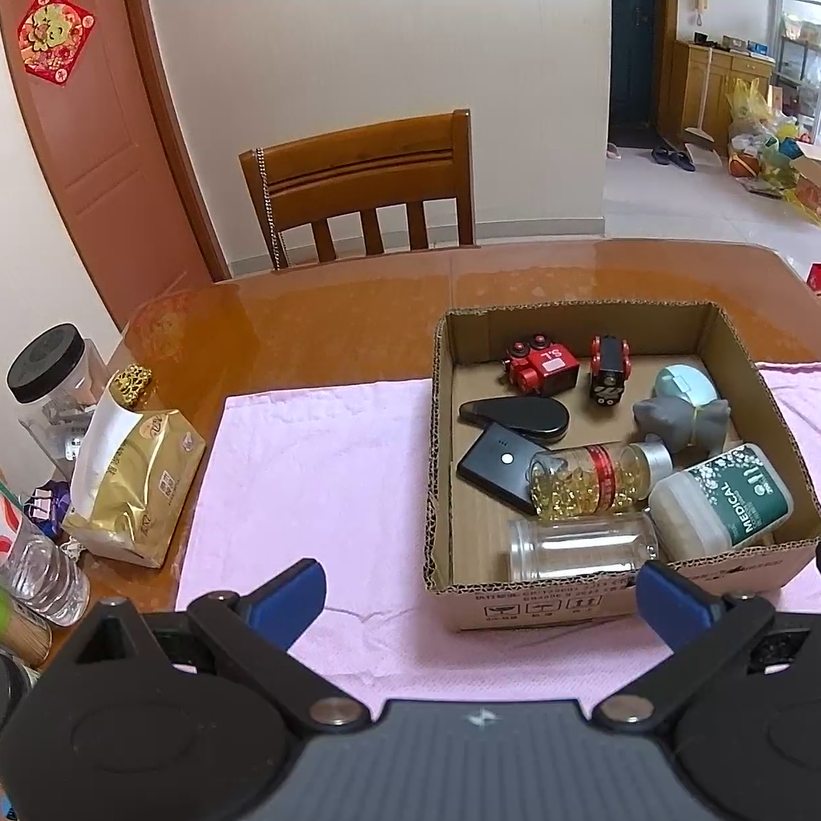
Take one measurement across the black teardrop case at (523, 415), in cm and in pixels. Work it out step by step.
Physical size ≈ 8.0 cm
Edge pixels: (471, 401), (568, 427)
Size in the image = √((568 - 471)² + (427 - 401)²) = 100 px
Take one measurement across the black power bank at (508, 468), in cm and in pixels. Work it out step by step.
Physical size ≈ 5.1 cm
Edge pixels: (491, 497), (526, 438)
Size in the image = √((526 - 491)² + (497 - 438)²) = 69 px
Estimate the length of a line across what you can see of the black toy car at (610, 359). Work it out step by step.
Physical size ≈ 5.8 cm
Edge pixels: (607, 405), (612, 335)
Size in the image = √((612 - 607)² + (405 - 335)²) = 70 px
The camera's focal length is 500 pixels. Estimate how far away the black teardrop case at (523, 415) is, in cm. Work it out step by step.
Distance = focal length · physical size / size in the image = 500 · 8.0 / 100 = 40.0 cm
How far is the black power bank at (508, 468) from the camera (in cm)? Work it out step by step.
Distance = focal length · physical size / size in the image = 500 · 5.1 / 69 = 37.0 cm
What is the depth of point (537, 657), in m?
0.296
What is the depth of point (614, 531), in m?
0.286
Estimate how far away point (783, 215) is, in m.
2.321
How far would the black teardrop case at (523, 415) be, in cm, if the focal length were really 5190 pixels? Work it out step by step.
Distance = focal length · physical size / size in the image = 5190 · 8.0 / 100 = 415.2 cm
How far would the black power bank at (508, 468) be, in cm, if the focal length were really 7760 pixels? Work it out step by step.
Distance = focal length · physical size / size in the image = 7760 · 5.1 / 69 = 573.6 cm
